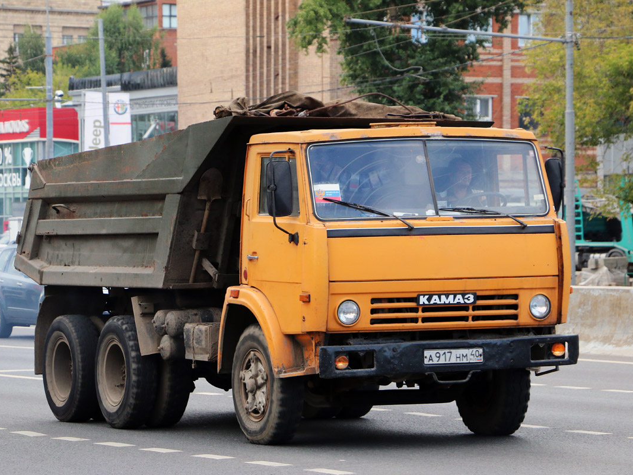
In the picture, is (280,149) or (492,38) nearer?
(280,149)

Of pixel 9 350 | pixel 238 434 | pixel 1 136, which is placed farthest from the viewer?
pixel 1 136

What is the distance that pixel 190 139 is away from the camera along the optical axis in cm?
933

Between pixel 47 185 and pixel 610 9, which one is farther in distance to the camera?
pixel 610 9

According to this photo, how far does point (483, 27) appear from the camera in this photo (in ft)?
127

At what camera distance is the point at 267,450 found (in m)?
8.48

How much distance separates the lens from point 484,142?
869 centimetres

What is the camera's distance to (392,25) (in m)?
25.8

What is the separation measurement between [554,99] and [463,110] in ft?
10.5

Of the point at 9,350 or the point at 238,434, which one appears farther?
the point at 9,350

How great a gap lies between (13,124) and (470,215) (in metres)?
64.7

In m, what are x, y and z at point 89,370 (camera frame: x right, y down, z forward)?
(-2.08, 1.22, 10.75)

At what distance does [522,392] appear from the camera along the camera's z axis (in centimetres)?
902

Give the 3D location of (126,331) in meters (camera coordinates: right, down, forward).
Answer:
(-1.64, 0.81, 10.11)

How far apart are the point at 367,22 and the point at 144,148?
15.6m

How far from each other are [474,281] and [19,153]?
214ft

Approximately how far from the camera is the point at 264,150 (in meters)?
8.71

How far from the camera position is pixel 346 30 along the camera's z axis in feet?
122

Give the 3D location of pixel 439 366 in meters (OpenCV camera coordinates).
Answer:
(0.85, 0.88, 8.06)

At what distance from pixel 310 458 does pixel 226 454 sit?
665 mm

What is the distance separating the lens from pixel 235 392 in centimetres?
888

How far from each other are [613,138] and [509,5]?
7.35 m

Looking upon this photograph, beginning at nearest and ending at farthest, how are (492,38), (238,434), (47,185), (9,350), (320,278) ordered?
1. (320,278)
2. (238,434)
3. (47,185)
4. (9,350)
5. (492,38)
